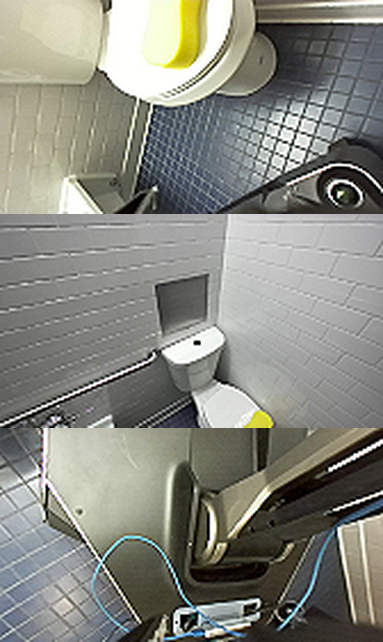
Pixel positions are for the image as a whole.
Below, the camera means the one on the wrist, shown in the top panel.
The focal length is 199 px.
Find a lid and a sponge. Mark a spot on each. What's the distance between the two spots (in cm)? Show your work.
Lid: pixel (131, 35), depth ≈ 59.2 cm
Sponge: pixel (171, 30), depth ≈ 39.5 cm
Gap across the image ≈ 15.1 cm
Depth gap = 59.2 - 39.5 = 19.7 cm
Distance = √(gap across the image² + depth gap²) = √(15.1² + 19.7²) = 24.8 cm
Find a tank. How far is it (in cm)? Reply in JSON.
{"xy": [46, 40], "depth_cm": 62.6}
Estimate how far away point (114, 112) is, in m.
1.081
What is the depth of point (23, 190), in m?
0.865
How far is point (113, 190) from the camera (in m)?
1.181
